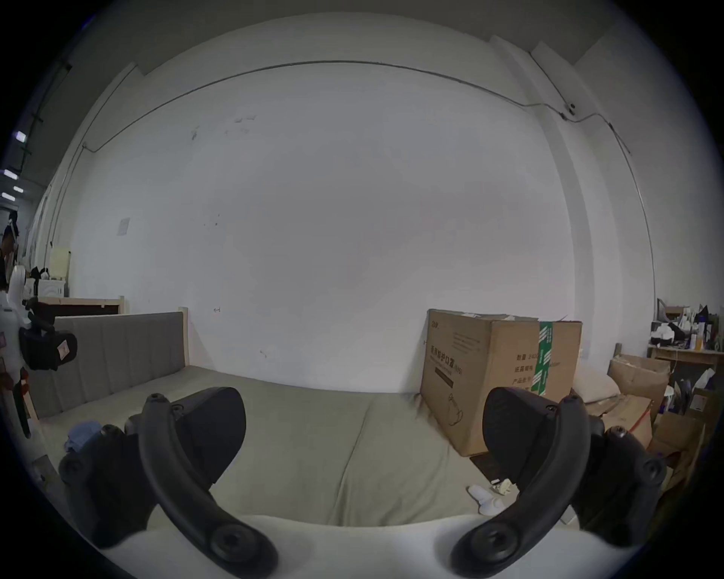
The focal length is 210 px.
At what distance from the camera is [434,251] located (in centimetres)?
117.2

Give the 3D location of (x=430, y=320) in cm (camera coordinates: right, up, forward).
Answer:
(38.1, -16.9, 114.9)

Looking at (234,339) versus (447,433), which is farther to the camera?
(234,339)

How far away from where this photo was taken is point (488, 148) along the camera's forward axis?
1203mm

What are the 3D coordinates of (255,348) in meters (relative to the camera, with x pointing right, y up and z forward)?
(-0.612, -0.338, 1.115)

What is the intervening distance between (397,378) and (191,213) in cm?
173.5

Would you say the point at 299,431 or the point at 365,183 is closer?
the point at 299,431

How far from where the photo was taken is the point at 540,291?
46.42 inches

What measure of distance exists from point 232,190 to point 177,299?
2.719 ft

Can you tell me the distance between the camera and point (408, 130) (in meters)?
1.191

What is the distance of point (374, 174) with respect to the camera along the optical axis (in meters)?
1.176

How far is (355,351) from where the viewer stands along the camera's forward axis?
113.8 cm

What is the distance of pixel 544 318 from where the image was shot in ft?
3.863

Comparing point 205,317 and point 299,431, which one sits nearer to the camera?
point 299,431

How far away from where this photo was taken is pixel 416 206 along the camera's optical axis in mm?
1177

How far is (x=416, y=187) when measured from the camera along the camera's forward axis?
3.874ft

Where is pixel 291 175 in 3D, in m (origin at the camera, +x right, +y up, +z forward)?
(-0.433, 0.706, 1.162)

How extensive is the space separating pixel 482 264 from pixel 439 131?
990 mm

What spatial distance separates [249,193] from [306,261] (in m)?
0.608

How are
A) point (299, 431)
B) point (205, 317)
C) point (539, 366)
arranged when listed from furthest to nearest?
point (205, 317)
point (299, 431)
point (539, 366)

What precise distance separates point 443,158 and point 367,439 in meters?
1.608

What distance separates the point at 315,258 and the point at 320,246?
7.2 cm

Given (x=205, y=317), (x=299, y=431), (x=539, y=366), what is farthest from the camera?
(x=205, y=317)
